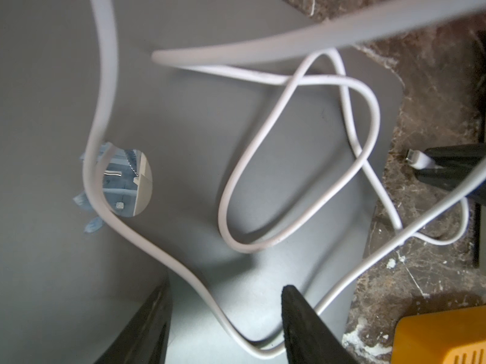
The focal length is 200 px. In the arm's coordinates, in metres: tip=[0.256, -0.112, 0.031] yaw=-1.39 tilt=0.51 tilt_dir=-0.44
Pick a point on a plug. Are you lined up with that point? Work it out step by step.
Plug: at (418, 159)
Going straight down, the gripper lands at: (218, 285)
Gap right in the image ~ 0.162 m
Gap up in the image ~ 0.061 m
Image right, in the arm's axes = (cos(yaw), sin(yaw)) = (cos(-1.39), sin(-1.39)) = (0.180, -0.984)
Image up, in the arm's axes = (-sin(yaw), cos(yaw)) = (0.984, 0.180)
Move = gap right * image right + gap up * image up = 0.162 * (0.180, -0.984) + 0.061 * (0.984, 0.180) = (0.089, -0.148) m
Goal = tip + move = (0.256, -0.112) + (0.089, -0.148) = (0.345, -0.260) m
Distance to move = sqrt(0.089**2 + (-0.148)**2) = 0.173 m
Lined up (within 0.02 m)? 0.173 >= 0.02, so no
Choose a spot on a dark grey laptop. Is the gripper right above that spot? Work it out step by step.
Dark grey laptop: at (29, 94)
Going straight down, the gripper lands at: (218, 285)
Gap right in the image ~ -0.073 m
Gap up in the image ~ 0.083 m
Image right, in the arm's axes = (cos(yaw), sin(yaw)) = (cos(-1.39), sin(-1.39)) = (0.180, -0.984)
Image up, in the arm's axes = (-sin(yaw), cos(yaw)) = (0.984, 0.180)
Move = gap right * image right + gap up * image up = -0.073 * (0.180, -0.984) + 0.083 * (0.984, 0.180) = (0.069, 0.087) m
Goal = tip + move = (0.256, -0.112) + (0.069, 0.087) = (0.325, -0.025) m
Distance to move = sqrt(0.069**2 + 0.087**2) = 0.111 m
Lined up (within 0.02 m)? 0.111 >= 0.02, so no
